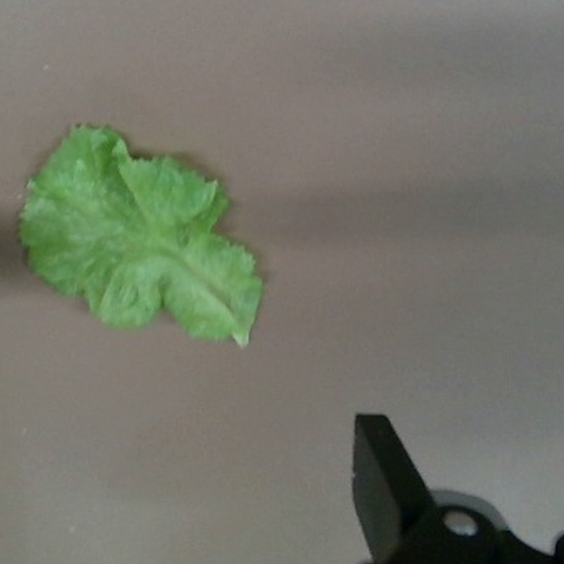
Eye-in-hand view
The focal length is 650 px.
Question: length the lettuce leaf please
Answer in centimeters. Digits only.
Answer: 15.8

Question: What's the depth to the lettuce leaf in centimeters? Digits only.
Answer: 38.3

